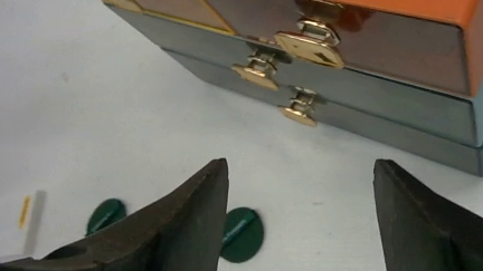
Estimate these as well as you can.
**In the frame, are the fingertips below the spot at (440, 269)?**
No.

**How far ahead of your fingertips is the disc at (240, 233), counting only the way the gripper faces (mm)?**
The remaining forward travel before the fingers are even with the disc at (240, 233) is 103 millimetres.

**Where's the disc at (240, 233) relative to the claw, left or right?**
The disc at (240, 233) lies to the gripper's left.

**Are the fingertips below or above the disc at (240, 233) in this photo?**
The fingertips appear above the disc at (240, 233) in the photo.

